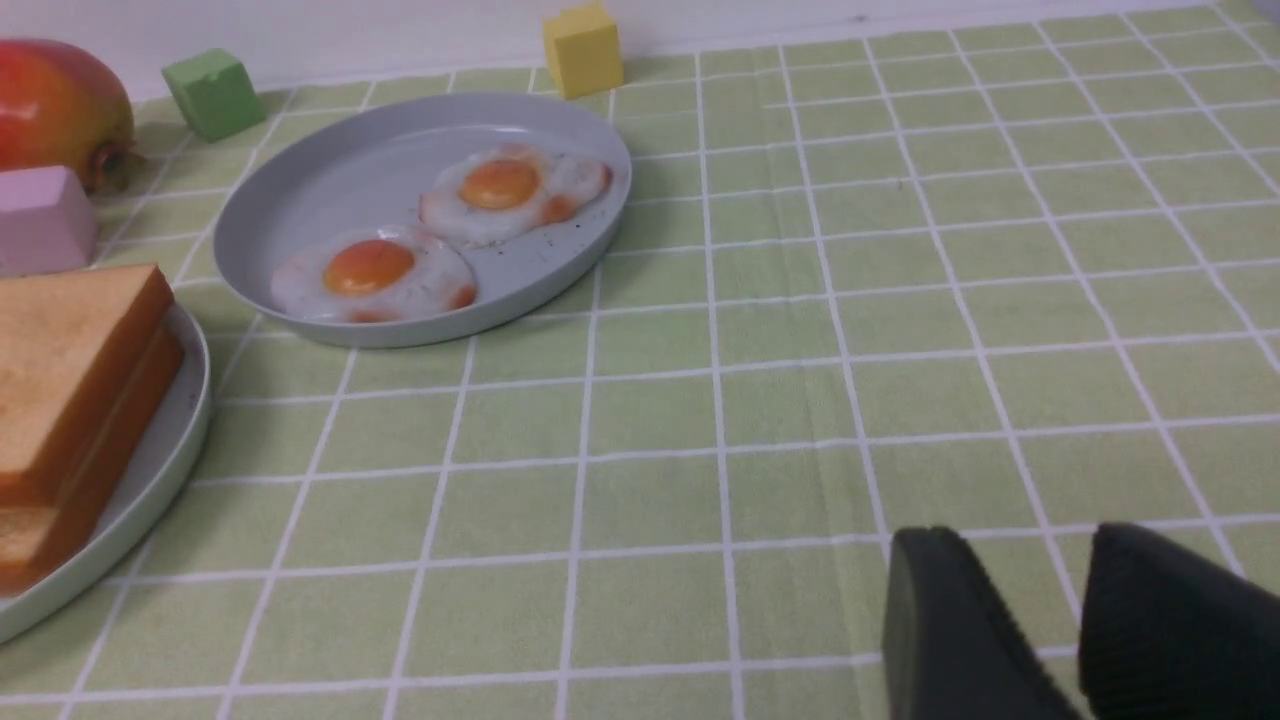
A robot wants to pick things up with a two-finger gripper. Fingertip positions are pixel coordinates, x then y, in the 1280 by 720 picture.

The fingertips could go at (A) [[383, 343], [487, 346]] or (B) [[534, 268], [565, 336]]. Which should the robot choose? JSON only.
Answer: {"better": "B", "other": "finger_hits_object"}

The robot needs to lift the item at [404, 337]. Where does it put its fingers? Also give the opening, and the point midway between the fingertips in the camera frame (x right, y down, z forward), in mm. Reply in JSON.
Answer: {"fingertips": [[434, 311], [435, 381]], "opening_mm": 43, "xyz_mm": [-88, -12, 355]}

